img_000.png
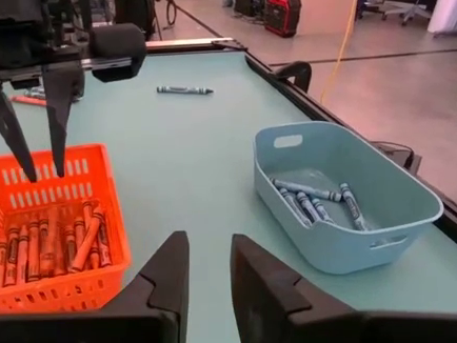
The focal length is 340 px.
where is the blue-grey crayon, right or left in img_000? right
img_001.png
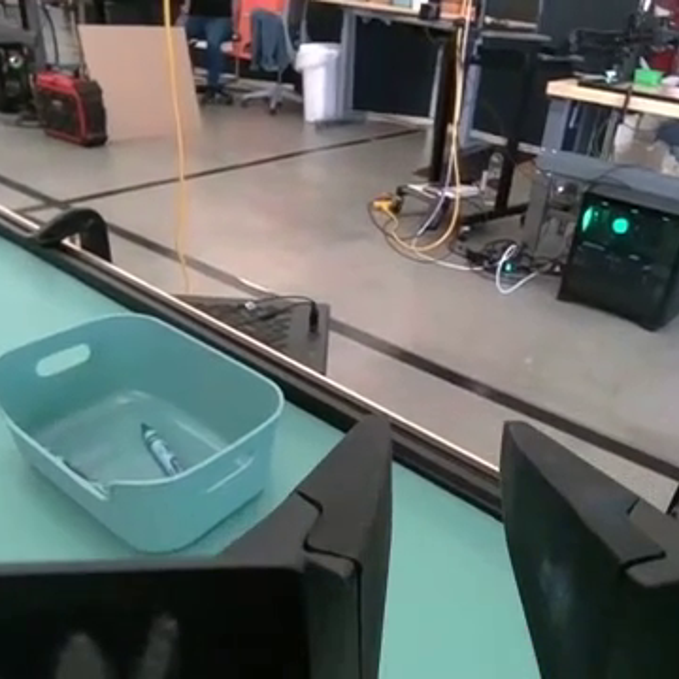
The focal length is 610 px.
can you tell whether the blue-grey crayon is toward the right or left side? left
